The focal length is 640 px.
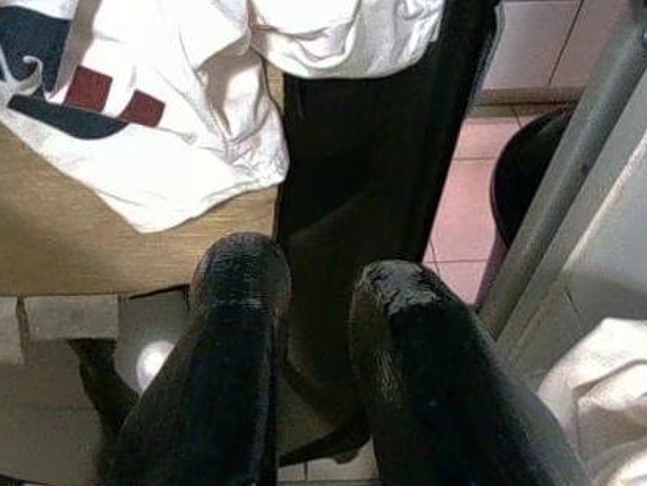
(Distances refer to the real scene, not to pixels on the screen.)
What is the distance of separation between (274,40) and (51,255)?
0.23 meters

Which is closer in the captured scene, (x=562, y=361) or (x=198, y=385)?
(x=198, y=385)

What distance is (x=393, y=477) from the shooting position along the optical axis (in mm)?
76

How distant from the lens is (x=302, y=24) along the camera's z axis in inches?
11.11

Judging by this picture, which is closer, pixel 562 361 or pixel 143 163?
pixel 562 361

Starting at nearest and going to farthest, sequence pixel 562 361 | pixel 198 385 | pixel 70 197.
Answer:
pixel 198 385
pixel 562 361
pixel 70 197

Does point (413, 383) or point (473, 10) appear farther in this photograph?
point (473, 10)

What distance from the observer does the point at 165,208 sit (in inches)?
14.29

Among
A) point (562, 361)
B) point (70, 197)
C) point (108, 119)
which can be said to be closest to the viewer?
point (562, 361)

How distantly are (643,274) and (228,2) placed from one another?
0.25 m

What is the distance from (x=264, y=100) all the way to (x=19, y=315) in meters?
0.26

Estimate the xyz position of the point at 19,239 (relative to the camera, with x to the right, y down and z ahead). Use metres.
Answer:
(-0.200, -0.002, 0.405)

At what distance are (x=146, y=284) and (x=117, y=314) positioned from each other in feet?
0.16

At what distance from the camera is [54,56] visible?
257 mm

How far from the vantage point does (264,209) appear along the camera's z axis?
0.41 meters

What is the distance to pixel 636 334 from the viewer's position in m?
0.25

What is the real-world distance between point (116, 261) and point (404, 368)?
1.251 feet

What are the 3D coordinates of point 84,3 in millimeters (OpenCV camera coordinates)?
(-100, -99, 256)

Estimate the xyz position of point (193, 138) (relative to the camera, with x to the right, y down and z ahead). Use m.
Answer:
(-0.066, -0.052, 0.315)

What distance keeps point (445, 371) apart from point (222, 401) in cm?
2.4

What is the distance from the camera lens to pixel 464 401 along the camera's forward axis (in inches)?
2.62

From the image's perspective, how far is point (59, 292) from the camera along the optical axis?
0.44m

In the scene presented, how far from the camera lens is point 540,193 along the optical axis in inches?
15.75
